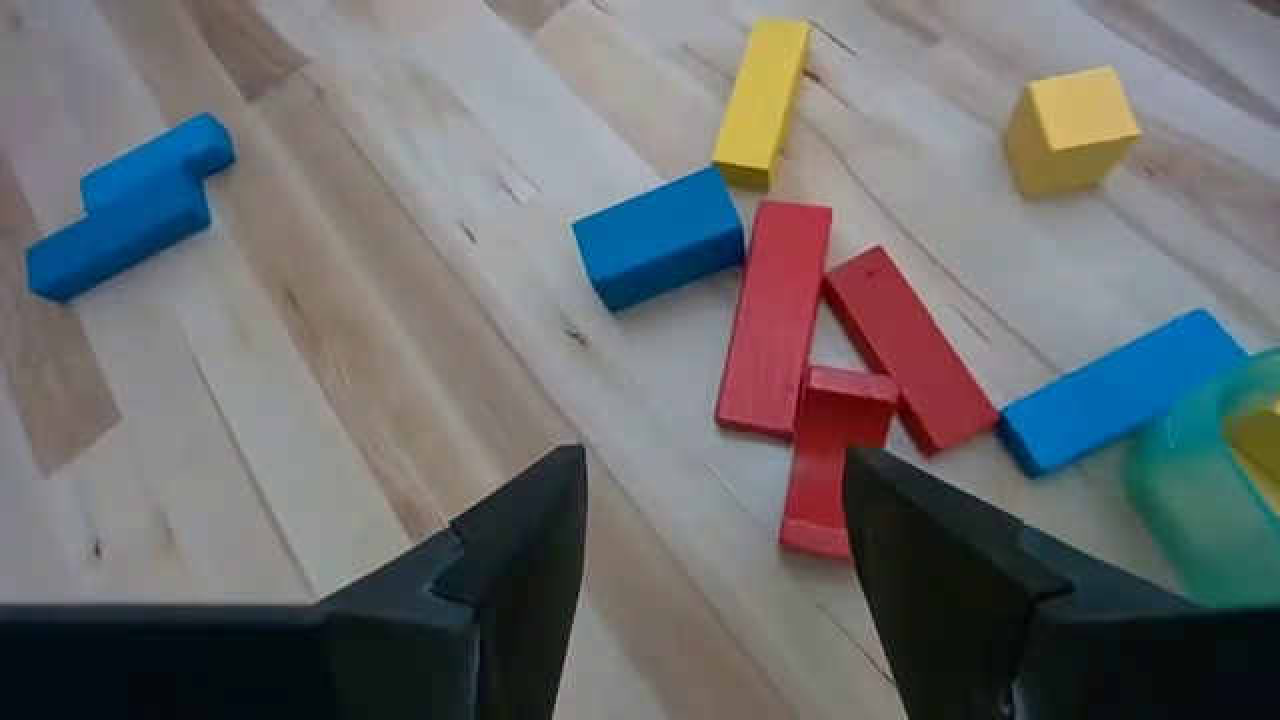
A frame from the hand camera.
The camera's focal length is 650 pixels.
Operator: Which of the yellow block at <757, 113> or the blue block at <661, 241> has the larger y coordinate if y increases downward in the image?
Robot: The blue block.
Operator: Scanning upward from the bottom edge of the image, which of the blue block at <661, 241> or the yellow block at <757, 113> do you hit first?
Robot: The blue block.
